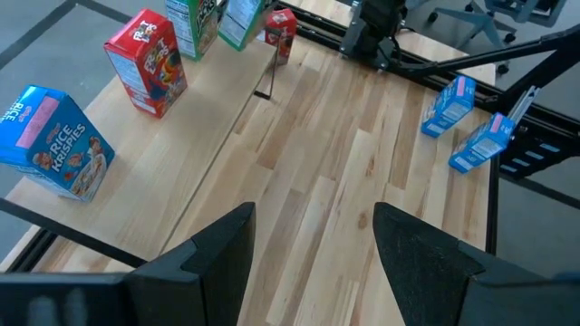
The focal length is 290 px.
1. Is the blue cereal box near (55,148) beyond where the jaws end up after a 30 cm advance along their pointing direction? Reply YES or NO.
NO.
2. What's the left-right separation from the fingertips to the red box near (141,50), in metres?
Left 0.18 m.
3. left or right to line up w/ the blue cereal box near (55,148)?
Left.
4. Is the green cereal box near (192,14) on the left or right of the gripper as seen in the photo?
Left.
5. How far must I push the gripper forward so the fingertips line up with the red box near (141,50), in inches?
Roughly 10 in.
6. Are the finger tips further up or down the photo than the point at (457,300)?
Up.
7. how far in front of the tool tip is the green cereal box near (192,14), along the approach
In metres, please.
Roughly 0.35 m.
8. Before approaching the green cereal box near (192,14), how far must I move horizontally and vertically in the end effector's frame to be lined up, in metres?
Left 0.15 m, up 0.11 m.
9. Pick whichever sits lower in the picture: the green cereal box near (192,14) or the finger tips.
The finger tips.
